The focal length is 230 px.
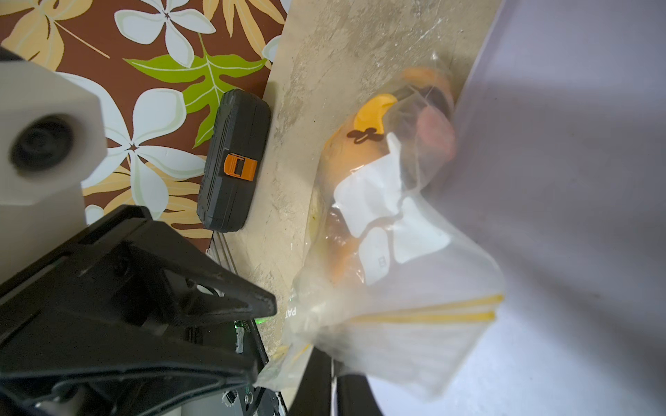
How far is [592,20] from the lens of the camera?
0.399 feet

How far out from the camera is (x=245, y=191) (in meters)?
0.434

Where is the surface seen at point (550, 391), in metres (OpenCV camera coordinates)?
(0.107, 0.084, 0.114)

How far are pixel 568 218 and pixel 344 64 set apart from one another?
26.2cm

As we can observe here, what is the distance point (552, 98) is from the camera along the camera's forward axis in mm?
129

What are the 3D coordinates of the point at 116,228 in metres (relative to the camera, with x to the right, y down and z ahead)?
(-0.114, 0.011, 0.124)

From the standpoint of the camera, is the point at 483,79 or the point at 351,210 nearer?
the point at 351,210

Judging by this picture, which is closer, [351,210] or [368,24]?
[351,210]

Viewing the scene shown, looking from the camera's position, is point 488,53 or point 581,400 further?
point 488,53

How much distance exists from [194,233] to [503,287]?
2.074ft

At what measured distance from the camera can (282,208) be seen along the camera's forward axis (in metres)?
0.352

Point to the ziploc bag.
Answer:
(396, 281)

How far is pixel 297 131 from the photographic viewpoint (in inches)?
13.88

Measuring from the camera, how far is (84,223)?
4.73 inches

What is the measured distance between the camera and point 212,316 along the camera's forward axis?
14.0cm

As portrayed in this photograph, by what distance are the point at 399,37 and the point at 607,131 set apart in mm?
179

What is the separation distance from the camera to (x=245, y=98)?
0.405 m

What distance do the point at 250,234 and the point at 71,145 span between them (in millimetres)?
360
